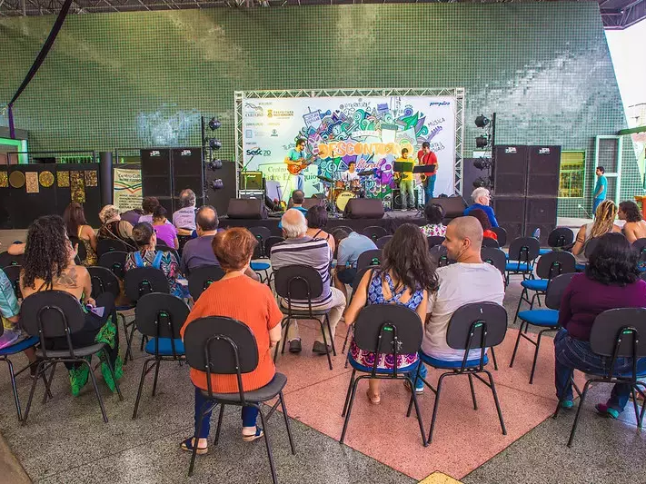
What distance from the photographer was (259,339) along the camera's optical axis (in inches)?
92.0

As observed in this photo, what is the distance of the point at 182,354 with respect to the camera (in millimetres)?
2968

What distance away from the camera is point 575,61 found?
13938mm

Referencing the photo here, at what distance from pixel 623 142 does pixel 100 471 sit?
15.5 metres

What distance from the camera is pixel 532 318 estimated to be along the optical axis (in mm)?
3650

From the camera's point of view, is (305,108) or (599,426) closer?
(599,426)

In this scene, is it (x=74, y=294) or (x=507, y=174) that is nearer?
(x=74, y=294)

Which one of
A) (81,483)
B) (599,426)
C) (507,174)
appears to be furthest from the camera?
(507,174)

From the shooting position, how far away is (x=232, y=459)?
2.54 metres

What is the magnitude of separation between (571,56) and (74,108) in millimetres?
14390

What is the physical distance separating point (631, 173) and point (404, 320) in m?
14.7

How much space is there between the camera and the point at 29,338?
10.5ft

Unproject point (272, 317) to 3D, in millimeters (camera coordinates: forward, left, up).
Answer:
(2347, 246, -362)

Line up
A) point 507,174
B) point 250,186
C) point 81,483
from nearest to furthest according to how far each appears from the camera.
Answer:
point 81,483, point 507,174, point 250,186

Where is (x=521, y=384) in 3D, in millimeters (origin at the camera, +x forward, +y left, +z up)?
(3525, -1412, -1014)

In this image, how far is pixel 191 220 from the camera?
252 inches

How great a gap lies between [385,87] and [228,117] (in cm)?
458

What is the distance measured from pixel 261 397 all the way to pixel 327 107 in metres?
11.6

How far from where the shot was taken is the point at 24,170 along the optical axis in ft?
42.9

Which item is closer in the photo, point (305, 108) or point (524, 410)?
point (524, 410)

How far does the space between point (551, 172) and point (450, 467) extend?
884cm

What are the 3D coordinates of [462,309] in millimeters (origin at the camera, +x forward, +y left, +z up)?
(2631, -739, -358)

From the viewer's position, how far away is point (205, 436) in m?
2.59
